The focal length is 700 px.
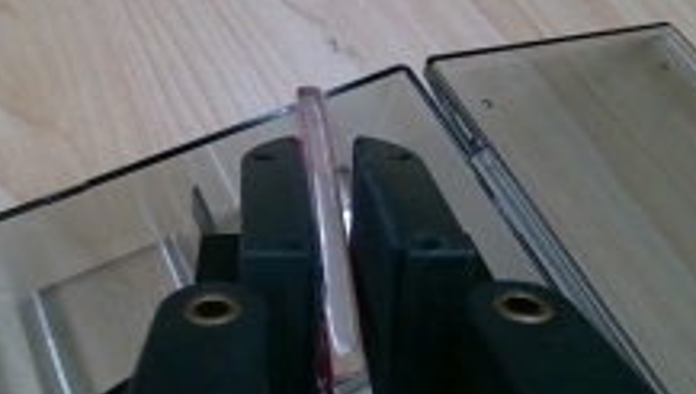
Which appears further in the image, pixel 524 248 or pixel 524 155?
pixel 524 155

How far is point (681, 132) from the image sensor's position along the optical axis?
9.83 inches

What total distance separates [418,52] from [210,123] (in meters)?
0.079

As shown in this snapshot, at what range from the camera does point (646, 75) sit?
25.9 cm

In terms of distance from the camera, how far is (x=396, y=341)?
7.9cm

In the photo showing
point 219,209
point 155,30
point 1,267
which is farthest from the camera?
point 155,30

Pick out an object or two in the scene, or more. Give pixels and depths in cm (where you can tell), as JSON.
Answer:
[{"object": "hinged lid", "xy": [678, 197], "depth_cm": 23.8}, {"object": "clear organiser box", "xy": [72, 277]}, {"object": "thin clear strip", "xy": [328, 245]}]

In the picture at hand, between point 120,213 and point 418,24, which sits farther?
point 418,24

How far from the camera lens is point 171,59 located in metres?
0.230

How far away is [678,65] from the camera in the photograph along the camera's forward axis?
263 millimetres

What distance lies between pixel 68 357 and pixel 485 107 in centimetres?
15.3

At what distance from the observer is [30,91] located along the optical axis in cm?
21.6

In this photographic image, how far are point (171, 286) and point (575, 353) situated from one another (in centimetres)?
14.8

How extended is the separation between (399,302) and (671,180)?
0.191 metres

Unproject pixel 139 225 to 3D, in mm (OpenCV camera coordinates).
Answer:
(-59, 8, 192)

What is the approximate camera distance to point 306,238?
0.080 meters

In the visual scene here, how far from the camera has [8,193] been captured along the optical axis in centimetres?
20.0

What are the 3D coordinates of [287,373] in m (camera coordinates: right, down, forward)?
(-0.007, 0.019, 0.078)
